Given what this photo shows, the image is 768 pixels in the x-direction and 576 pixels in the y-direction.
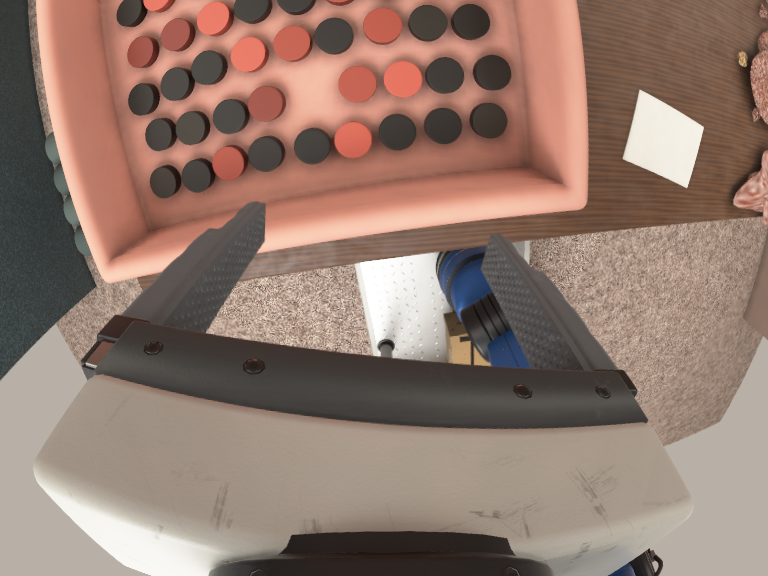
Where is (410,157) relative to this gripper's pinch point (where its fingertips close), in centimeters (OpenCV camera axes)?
(3.8, -13.7, 24.3)

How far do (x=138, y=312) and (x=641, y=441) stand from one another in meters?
0.14

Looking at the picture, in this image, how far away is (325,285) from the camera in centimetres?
141.7

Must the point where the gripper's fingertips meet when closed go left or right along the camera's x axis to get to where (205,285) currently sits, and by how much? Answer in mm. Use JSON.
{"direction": "left", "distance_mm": 61}

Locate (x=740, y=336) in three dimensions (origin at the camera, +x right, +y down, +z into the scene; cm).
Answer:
(241.9, 32.9, 164.4)

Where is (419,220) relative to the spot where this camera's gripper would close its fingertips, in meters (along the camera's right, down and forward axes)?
(0.040, -0.039, 0.160)

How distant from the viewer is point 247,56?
0.36 meters

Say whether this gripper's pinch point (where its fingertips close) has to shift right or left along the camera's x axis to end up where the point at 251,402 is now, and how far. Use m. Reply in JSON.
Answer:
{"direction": "left", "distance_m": 0.021}

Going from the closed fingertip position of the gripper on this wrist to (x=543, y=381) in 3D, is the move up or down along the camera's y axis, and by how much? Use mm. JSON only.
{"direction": "down", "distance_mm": 52}

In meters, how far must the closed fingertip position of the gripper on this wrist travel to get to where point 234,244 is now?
0.08

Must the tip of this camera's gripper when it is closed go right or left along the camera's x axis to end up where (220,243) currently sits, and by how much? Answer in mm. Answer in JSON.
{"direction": "left", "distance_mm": 64}

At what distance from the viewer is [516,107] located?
0.41 meters

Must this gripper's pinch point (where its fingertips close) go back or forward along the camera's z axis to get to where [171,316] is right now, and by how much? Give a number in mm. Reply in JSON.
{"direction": "back", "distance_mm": 108}

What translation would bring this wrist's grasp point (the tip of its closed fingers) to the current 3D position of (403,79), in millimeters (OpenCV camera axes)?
(27, -217, 180)

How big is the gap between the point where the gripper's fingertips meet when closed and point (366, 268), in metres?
0.88

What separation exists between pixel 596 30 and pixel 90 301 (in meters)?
2.12

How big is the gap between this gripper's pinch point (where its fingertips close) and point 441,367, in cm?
13.5

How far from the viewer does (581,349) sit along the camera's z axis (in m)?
0.11

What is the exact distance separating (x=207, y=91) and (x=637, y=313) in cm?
189.6

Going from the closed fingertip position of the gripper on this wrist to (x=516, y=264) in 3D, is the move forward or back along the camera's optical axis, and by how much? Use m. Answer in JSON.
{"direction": "back", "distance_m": 0.036}
